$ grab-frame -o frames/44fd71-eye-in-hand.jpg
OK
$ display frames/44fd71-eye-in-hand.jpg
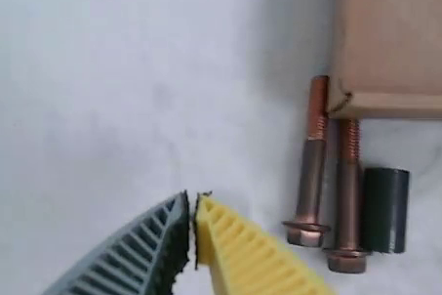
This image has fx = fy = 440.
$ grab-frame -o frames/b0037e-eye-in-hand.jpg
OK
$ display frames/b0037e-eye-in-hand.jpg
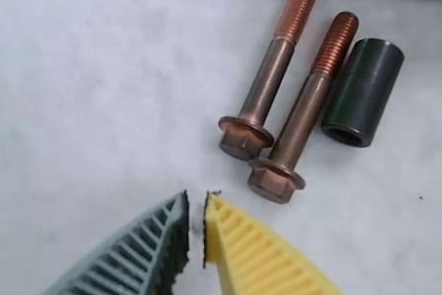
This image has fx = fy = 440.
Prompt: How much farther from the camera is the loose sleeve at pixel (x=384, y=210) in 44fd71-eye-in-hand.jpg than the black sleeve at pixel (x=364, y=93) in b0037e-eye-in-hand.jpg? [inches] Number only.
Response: 1.4

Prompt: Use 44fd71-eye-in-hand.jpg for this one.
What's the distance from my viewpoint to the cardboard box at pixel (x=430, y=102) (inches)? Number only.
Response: 6.2

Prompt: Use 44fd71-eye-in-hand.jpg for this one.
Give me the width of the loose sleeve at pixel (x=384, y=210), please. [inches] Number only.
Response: 0.7

